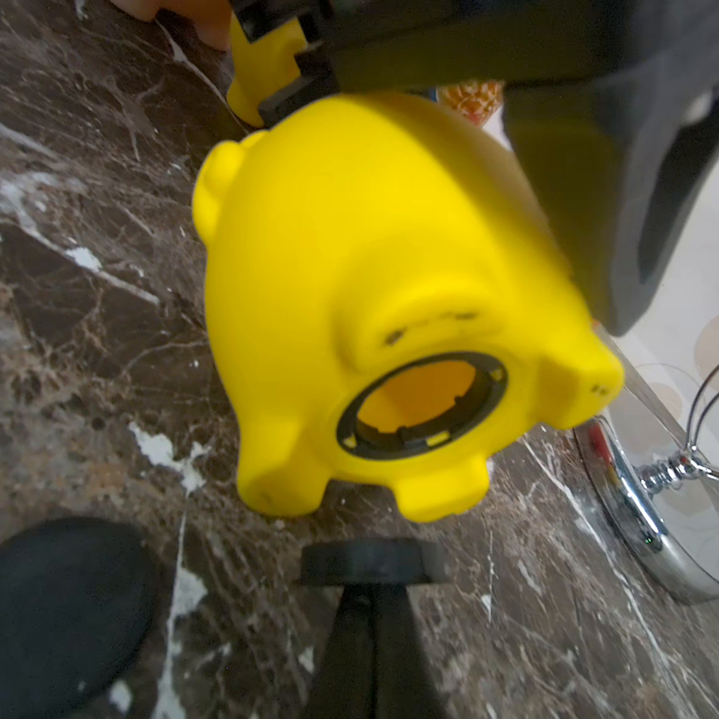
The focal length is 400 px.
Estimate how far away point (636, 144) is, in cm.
5.0
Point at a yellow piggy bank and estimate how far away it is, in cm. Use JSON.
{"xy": [404, 338], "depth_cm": 6.6}
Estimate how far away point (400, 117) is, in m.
0.077
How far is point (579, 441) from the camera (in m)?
0.276
